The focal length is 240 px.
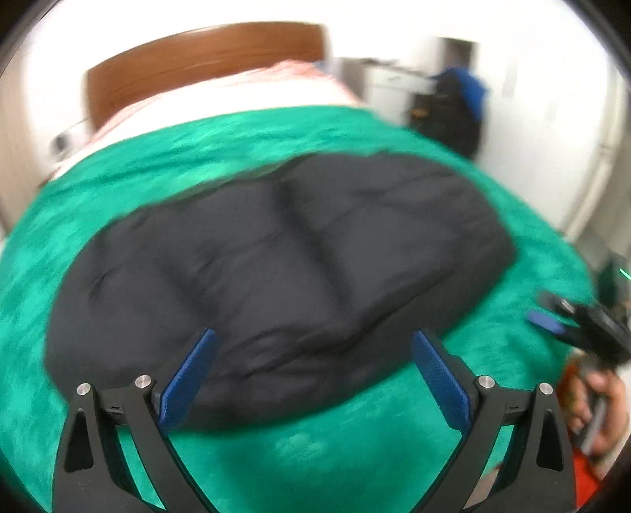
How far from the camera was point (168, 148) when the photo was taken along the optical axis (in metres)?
0.58

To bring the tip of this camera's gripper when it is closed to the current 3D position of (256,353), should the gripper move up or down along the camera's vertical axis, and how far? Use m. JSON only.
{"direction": "down", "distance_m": 0.030}

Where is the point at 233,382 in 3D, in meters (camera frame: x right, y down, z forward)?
(-0.056, 0.085, 0.151)

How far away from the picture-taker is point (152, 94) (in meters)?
1.06

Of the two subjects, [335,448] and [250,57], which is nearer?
[335,448]

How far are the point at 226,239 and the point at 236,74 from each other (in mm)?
1606

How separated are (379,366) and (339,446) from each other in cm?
7.8

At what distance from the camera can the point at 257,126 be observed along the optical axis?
710mm

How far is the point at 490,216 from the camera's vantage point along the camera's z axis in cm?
23.3

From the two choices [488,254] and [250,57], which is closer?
[488,254]

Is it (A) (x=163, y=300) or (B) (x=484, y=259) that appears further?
(B) (x=484, y=259)

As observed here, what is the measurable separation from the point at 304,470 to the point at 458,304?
20.0 centimetres

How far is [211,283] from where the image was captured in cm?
17.4

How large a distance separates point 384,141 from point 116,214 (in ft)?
2.29

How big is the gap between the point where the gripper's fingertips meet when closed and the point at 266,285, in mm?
60

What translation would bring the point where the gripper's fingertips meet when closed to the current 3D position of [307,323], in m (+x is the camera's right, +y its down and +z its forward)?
(-0.003, 0.008, 0.034)

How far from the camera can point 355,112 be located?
901 millimetres

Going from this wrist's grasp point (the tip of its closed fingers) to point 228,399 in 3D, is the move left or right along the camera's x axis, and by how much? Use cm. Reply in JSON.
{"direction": "left", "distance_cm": 5.7}

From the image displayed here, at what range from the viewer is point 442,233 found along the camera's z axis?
0.20 m

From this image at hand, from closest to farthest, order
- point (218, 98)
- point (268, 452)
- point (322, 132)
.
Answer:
1. point (268, 452)
2. point (322, 132)
3. point (218, 98)

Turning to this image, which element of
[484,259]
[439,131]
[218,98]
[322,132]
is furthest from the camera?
[439,131]

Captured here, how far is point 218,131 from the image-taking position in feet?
2.26

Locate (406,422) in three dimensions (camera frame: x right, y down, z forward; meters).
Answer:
(0.084, 0.143, 0.170)

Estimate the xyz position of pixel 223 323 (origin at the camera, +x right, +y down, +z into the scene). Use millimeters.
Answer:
(-65, 45, 164)

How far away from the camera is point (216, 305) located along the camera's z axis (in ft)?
0.55

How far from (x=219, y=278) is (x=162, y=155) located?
58.7 centimetres

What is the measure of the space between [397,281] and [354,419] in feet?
0.41
